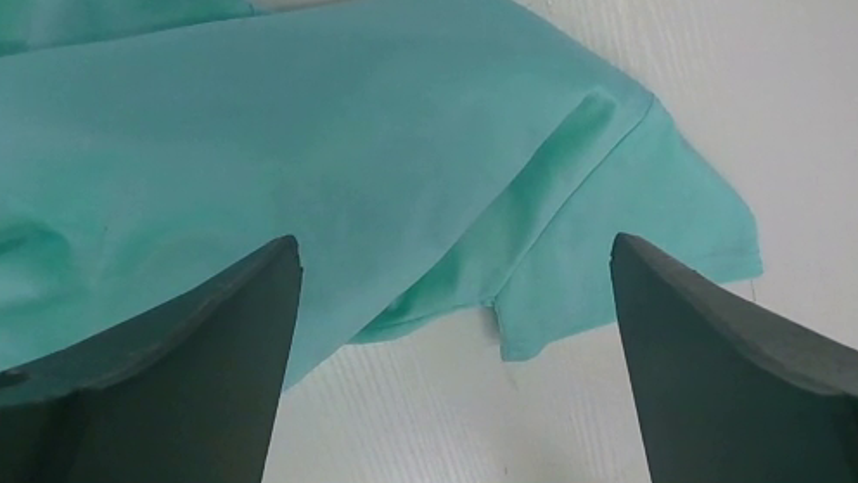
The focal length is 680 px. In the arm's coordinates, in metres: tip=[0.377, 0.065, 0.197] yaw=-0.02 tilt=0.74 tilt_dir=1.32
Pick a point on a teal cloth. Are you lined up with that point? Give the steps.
Teal cloth: pixel (118, 127)
Where the gripper would land, going straight down: (392, 160)
Gap right in the image ~ -0.109 m
Gap up in the image ~ 0.016 m
Image right, in the arm's axes = (cos(yaw), sin(yaw)) = (cos(-0.02), sin(-0.02)) = (1.000, -0.020)
Image up, in the arm's axes = (-sin(yaw), cos(yaw)) = (0.020, 1.000)
Move = gap right * image right + gap up * image up = -0.109 * (1.000, -0.020) + 0.016 * (0.020, 1.000) = (-0.109, 0.018) m
New position = tip + move = (0.377, 0.065) + (-0.109, 0.018) = (0.268, 0.083) m
Distance to move = sqrt((-0.109)**2 + 0.018**2) = 0.110 m
Lined up (within 0.02 m)? 0.110 >= 0.02, so no
